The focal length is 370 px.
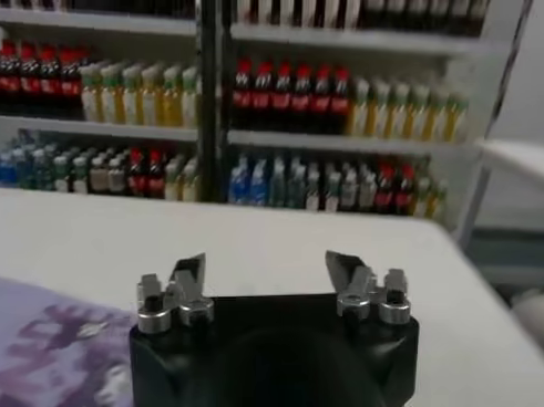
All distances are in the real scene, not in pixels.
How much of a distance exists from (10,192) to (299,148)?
1182mm

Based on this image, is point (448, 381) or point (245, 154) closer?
point (448, 381)

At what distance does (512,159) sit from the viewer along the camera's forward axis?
3.312 ft

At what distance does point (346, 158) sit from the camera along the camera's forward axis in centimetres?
160.9

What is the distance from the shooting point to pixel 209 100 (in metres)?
1.236

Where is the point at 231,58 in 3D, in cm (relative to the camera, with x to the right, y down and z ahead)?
(-14.1, -50.2, 127.2)

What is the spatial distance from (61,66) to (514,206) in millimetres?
2397

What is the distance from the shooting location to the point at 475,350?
35.2 cm

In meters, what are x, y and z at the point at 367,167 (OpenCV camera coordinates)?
(0.397, -0.149, 1.527)

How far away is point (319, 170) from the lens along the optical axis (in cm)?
153.3

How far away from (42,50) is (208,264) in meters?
1.295

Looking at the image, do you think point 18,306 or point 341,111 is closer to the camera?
point 18,306

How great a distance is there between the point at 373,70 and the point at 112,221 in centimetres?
138.1

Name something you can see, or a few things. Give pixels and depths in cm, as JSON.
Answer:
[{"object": "printed purple cloth", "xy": [17, 336], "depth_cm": 32.9}]

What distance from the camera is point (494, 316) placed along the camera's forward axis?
0.398 metres

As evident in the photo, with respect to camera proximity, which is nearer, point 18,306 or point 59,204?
point 18,306

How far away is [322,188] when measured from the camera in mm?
1458

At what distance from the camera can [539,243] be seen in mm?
2198
